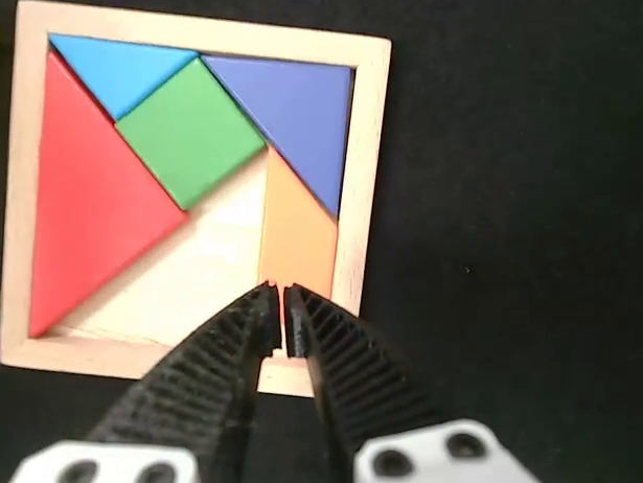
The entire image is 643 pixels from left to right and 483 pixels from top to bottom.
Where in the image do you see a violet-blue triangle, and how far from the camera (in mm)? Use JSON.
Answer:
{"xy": [296, 106], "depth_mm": 156}

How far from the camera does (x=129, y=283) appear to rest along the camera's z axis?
6.72 inches

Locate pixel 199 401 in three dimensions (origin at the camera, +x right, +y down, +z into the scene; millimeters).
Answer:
(-23, 30, 88)

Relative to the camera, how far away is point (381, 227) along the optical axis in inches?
6.52

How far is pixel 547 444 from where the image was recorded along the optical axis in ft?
0.567

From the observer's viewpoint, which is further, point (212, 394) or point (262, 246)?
point (262, 246)

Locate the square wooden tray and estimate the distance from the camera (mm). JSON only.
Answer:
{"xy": [370, 167], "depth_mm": 158}

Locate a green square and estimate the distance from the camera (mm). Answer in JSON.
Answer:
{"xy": [191, 131], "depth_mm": 157}

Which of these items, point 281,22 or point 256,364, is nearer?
point 256,364

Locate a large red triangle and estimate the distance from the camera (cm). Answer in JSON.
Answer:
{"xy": [91, 199], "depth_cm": 16.2}

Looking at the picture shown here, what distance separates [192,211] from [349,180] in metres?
0.056

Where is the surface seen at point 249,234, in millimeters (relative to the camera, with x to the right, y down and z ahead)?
(-25, -2, 167)

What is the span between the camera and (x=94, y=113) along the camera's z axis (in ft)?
0.520

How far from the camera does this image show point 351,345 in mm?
105

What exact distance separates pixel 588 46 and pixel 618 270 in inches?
3.01

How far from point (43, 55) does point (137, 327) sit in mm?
98

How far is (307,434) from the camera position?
0.175 metres

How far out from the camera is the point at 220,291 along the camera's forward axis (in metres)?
0.170

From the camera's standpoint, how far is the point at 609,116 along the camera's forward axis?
0.525 ft

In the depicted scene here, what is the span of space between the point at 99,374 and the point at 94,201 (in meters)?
0.063

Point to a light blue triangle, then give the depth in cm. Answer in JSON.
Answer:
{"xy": [122, 68], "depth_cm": 15.7}

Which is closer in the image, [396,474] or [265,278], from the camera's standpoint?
[396,474]
